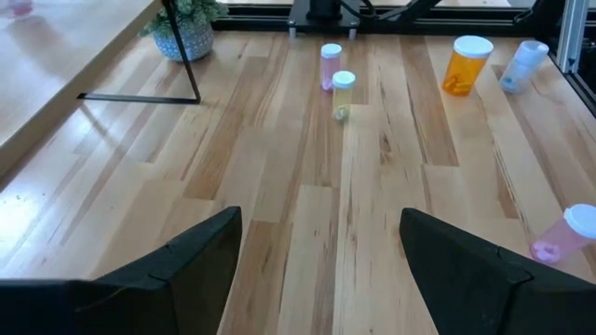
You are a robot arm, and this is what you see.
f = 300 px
Moving straight along its axis, the tool tip reaches the level of the pink bottle seen at (570,235) after 10.2 cm.
Measured from the fingertips in the gripper frame, the yellowish bottle seen at (472,46) lies 20.5 cm right, 7.3 cm up and 31.0 cm forward.
From the hand's current position, the pink bottle seen at (570,235) is to the right.
Per the wrist feed, pointing the jaws at the pink bottle seen at (570,235) needs a move down.
